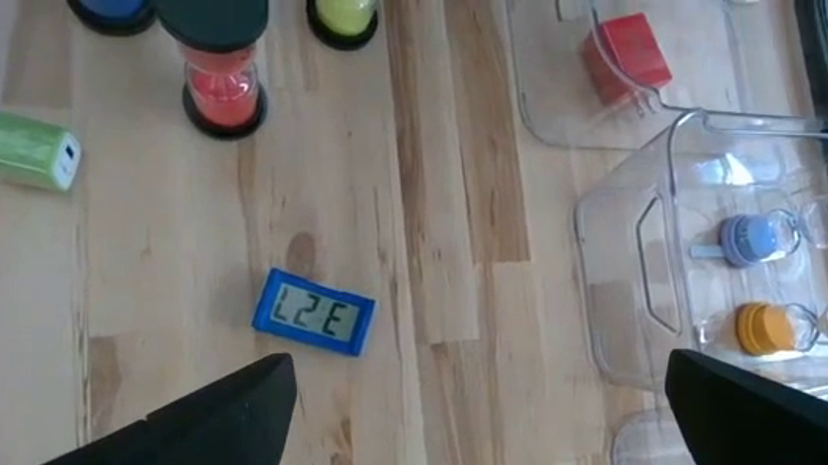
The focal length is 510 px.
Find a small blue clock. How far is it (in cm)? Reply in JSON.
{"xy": [311, 316], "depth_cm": 29.1}
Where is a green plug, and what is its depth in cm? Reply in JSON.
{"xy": [24, 151], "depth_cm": 24.2}
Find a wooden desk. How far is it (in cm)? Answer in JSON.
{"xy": [450, 457], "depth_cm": 31.7}
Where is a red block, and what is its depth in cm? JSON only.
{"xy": [626, 49], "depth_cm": 36.9}
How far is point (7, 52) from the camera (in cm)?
26.9
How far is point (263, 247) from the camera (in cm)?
29.9
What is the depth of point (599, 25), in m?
0.37
